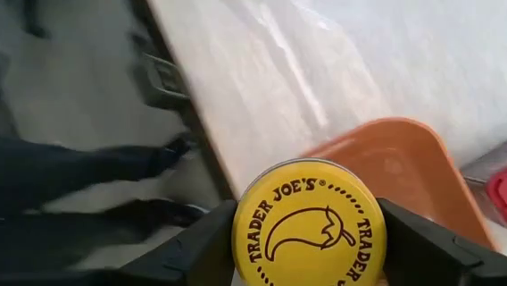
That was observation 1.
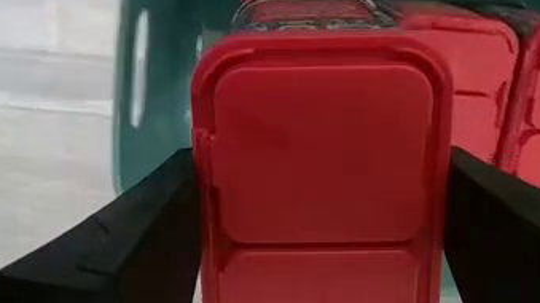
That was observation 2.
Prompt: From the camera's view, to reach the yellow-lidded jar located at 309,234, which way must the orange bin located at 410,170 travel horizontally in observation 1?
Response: left

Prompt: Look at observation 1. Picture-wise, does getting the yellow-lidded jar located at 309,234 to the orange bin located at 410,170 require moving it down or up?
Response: up

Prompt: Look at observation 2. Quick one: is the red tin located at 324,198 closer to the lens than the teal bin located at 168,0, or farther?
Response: closer

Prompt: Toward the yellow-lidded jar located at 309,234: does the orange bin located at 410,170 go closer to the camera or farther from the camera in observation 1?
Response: closer

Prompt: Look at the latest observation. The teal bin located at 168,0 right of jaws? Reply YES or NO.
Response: NO

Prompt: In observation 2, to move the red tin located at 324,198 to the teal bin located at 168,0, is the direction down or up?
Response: up

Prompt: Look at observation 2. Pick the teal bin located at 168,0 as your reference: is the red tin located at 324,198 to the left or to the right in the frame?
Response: right

